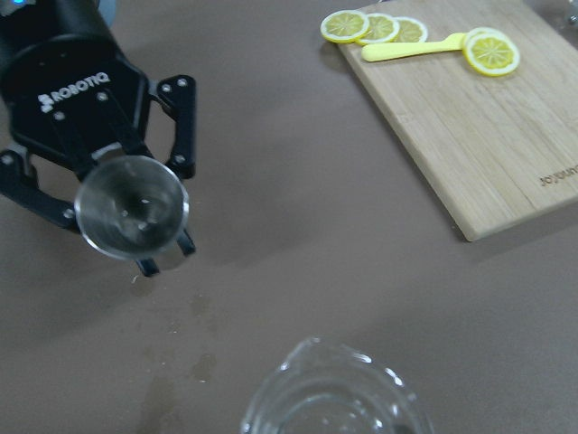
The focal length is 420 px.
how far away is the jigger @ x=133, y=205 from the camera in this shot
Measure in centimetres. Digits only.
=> 21.8
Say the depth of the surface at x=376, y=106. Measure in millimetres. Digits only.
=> 467
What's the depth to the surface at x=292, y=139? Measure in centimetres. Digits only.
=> 44.9
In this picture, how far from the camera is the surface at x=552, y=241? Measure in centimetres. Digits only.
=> 37.6
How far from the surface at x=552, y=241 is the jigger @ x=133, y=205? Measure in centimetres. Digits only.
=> 35.7
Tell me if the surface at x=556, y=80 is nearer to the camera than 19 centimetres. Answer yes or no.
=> No.
